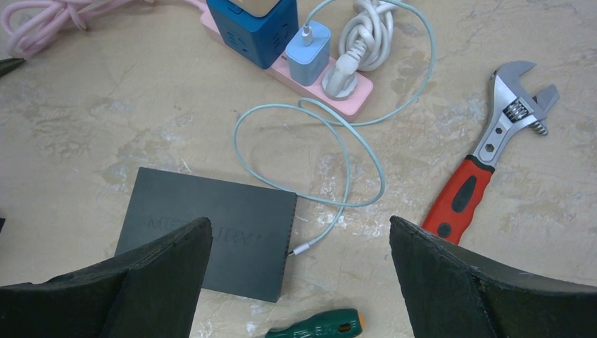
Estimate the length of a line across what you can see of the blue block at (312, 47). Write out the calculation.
True size ≈ 5.4 cm
Edge pixels: (291, 76), (327, 28)
Size in the image = √((327 - 291)² + (76 - 28)²) = 60 px
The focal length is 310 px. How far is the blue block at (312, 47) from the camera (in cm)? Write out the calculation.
Depth = focal length · true size / size in the image = 310 · 5.4 / 60 = 27.9 cm
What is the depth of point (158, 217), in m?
0.288
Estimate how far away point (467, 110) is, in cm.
31.9
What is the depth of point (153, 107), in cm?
34.1
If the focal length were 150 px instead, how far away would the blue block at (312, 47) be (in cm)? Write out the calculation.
Depth = focal length · true size / size in the image = 150 · 5.4 / 60 = 13.5 cm
